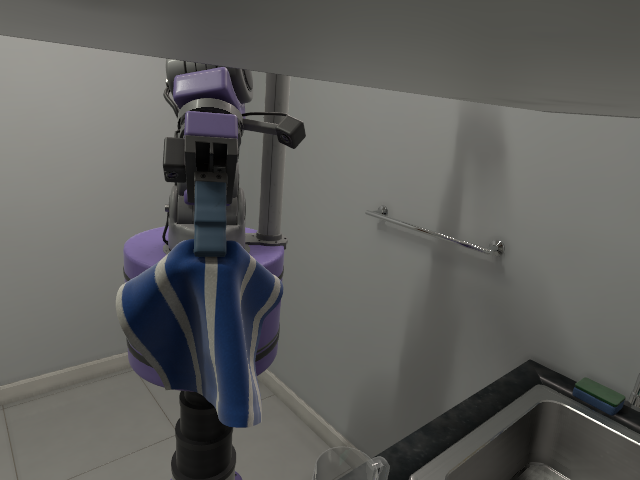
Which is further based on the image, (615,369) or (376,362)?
(376,362)

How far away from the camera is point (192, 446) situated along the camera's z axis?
1.040m

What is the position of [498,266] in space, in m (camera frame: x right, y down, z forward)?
(0.525, 0.078, 1.286)

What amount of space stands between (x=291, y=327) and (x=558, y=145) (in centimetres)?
145.5

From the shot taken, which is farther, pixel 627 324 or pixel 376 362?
pixel 376 362

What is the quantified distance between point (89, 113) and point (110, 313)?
101.9 cm

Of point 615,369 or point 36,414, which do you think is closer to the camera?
point 615,369

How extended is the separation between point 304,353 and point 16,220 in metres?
1.424

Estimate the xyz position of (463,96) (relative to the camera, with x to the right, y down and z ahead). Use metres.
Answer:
(0.057, -0.057, 0.173)

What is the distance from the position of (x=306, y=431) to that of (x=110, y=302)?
1.208 meters

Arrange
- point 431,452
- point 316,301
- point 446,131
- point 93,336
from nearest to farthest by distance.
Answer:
point 431,452 → point 446,131 → point 316,301 → point 93,336

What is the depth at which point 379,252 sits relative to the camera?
64.85 inches

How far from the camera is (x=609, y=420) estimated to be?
1003 millimetres

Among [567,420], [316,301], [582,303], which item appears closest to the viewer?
[567,420]

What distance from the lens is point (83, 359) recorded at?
2.291m

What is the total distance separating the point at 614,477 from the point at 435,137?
3.275 ft

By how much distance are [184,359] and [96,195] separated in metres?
1.927

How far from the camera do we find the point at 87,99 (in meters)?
1.973

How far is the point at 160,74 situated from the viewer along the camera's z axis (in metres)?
2.141

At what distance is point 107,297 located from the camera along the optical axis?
228.1 cm

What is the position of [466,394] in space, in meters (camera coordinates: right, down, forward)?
(0.477, 0.503, 1.426)

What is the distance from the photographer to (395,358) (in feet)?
5.413

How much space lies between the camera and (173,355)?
0.458 m
